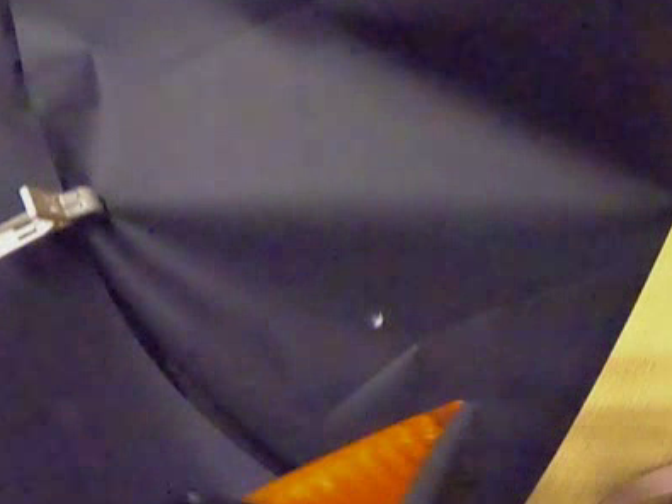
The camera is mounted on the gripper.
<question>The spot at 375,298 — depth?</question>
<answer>Roughly 51.2 cm from the viewpoint.</answer>
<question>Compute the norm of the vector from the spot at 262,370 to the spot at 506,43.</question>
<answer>Roughly 37.6 cm in a straight line.</answer>
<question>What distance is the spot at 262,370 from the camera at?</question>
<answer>50.4 cm or so.</answer>
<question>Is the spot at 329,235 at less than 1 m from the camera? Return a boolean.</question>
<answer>true</answer>
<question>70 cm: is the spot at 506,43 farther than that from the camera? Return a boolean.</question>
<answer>false</answer>
